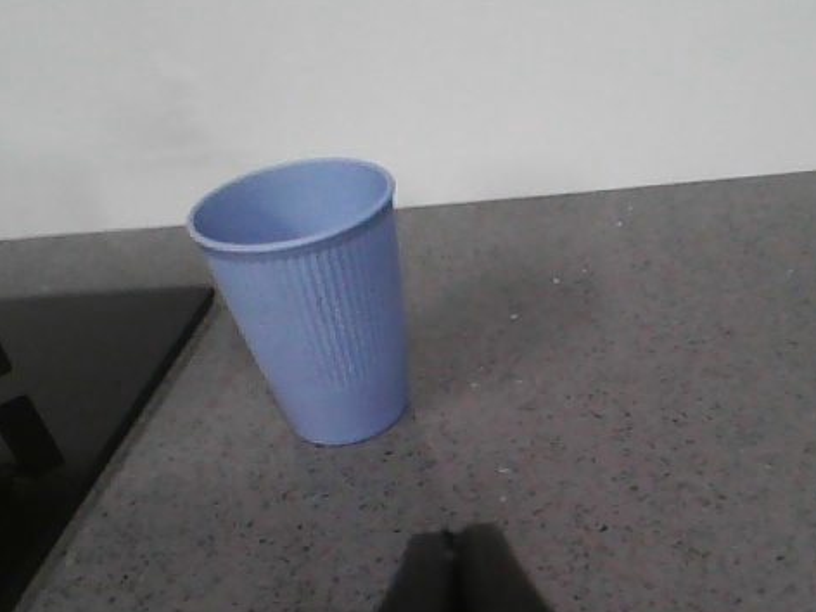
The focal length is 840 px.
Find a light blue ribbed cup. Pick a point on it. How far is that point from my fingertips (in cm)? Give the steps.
Where the fingertips would meet: at (464, 592), depth ≈ 11.7 cm
Light blue ribbed cup: at (327, 275), depth ≈ 31.0 cm
Forward = object depth − fingertip depth = 31.0 − 11.7 = 19.3 cm
Right of the fingertips ≈ -4.9 cm
Down from the fingertips ≈ -6.4 cm
Straight-line distance = √(forward² + right² + down²) = √(19.3² + (-4.9)² + (-6.4)²) = 20.9 cm
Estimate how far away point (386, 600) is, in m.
0.092
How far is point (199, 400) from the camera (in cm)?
41.7
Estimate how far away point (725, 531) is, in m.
0.304
